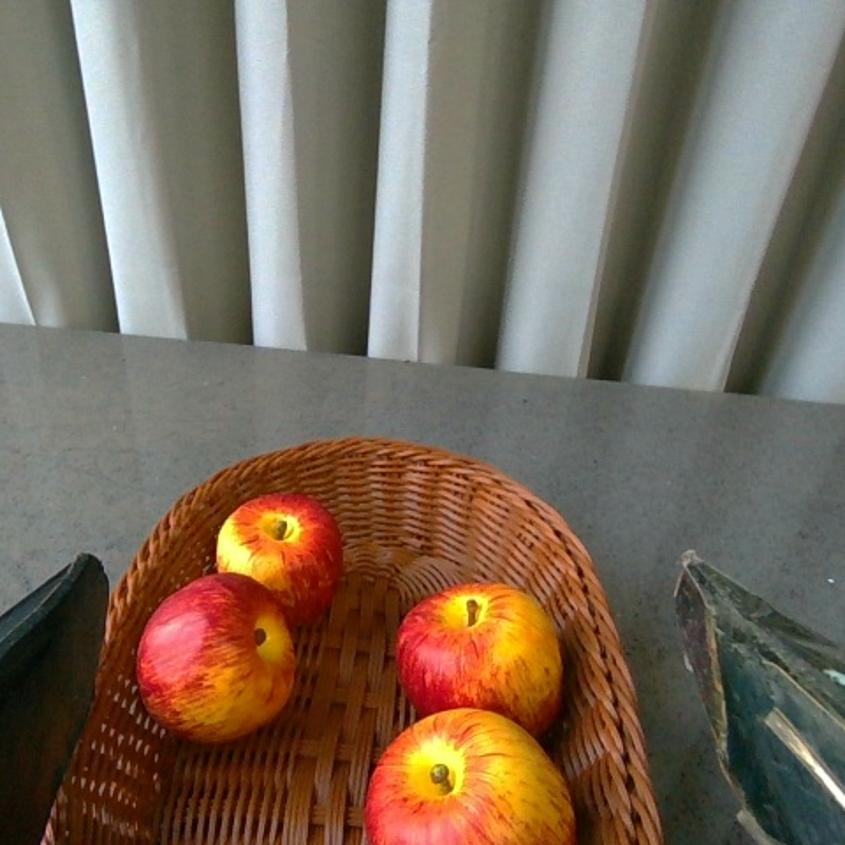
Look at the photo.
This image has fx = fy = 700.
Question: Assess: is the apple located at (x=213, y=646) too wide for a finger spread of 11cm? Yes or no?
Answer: No

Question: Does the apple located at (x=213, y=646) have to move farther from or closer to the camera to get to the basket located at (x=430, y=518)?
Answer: farther

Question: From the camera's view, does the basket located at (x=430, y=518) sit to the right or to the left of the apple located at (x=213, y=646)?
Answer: right

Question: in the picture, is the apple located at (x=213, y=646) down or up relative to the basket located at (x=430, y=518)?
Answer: down

